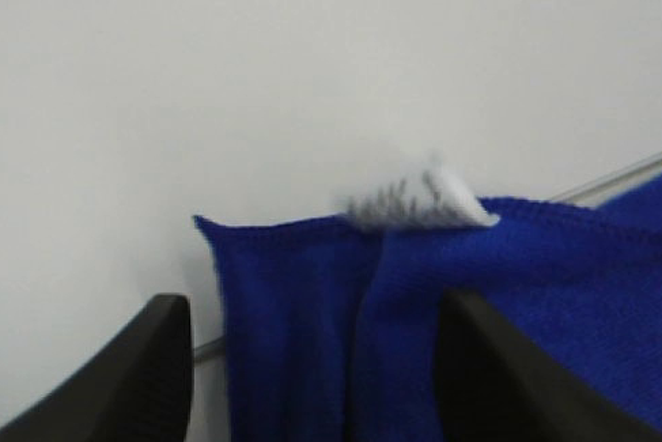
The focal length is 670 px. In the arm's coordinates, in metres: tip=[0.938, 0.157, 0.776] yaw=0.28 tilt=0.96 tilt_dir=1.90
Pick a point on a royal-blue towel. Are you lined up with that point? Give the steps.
Royal-blue towel: at (628, 289)
Going straight down, the gripper lands at: (317, 407)
Offset right in the image ≈ 0.082 m
Offset up in the image ≈ 0.031 m
Image right, in the arm's axes = (cos(yaw), sin(yaw)) = (cos(0.28), sin(0.28)) = (0.961, 0.276)
Image up, in the arm's axes = (-sin(yaw), cos(yaw)) = (-0.276, 0.961)
Move = offset right × image right + offset up × image up = 0.082 × (0.961, 0.276) + 0.031 × (-0.276, 0.961) = (0.070, 0.052) m
Goal = tip + move = (0.938, 0.157) + (0.070, 0.052) = (1.008, 0.209) m
Distance to move = √(0.070² + 0.052²) = 0.087 m
Lined up (within 0.02 m)? 0.087 ≥ 0.02, so no
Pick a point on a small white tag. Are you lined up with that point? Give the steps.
Small white tag: at (428, 200)
Going straight down, the gripper lands at: (317, 407)
Offset right in the image ≈ 0.031 m
Offset up in the image ≈ 0.054 m
Image right, in the arm's axes = (cos(yaw), sin(yaw)) = (cos(0.28), sin(0.28)) = (0.961, 0.276)
Image up, in the arm's axes = (-sin(yaw), cos(yaw)) = (-0.276, 0.961)
Move = offset right × image right + offset up × image up = 0.031 × (0.961, 0.276) + 0.054 × (-0.276, 0.961) = (0.015, 0.060) m
Goal = tip + move = (0.938, 0.157) + (0.015, 0.060) = (0.953, 0.217) m
Distance to move = √(0.015² + 0.060²) = 0.062 m
Lined up (within 0.02 m)? 0.062 ≥ 0.02, so no
